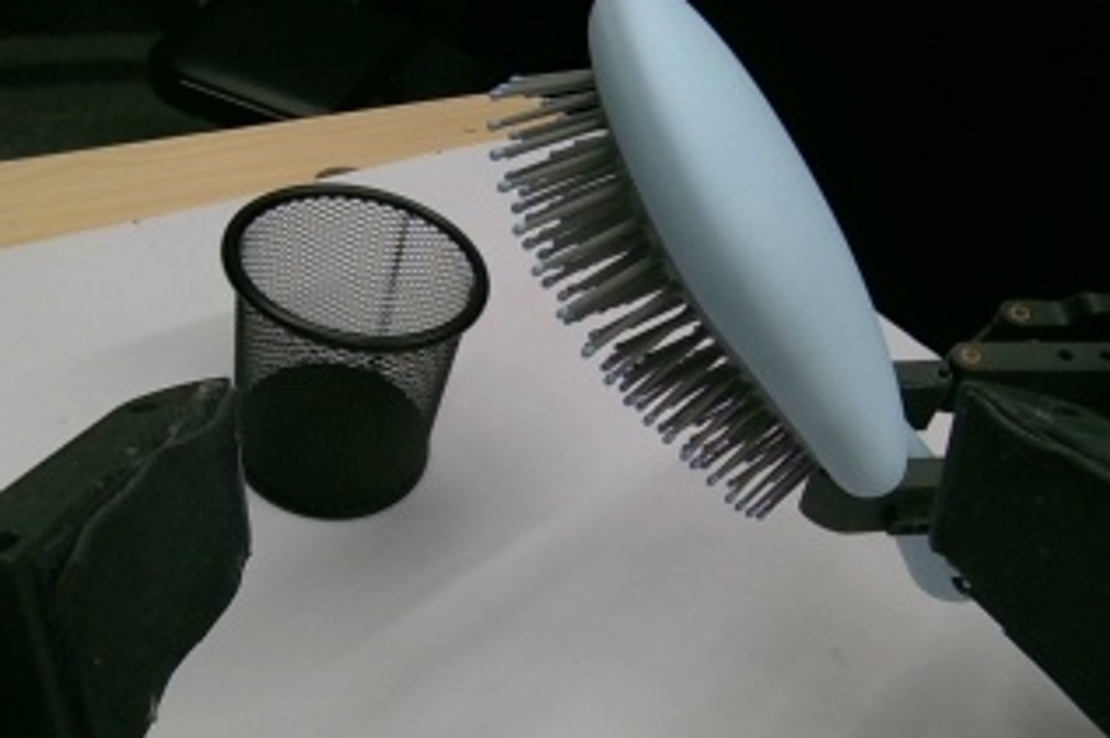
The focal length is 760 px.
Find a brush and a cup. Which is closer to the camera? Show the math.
Brush: pixel (681, 232), depth ≈ 12.1 cm
Cup: pixel (355, 271), depth ≈ 31.1 cm
Comparison: 12.1 < 31.1
Closer to the camera: brush
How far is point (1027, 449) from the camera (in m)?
0.079
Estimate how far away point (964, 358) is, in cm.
20.6
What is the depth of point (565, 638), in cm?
29.8
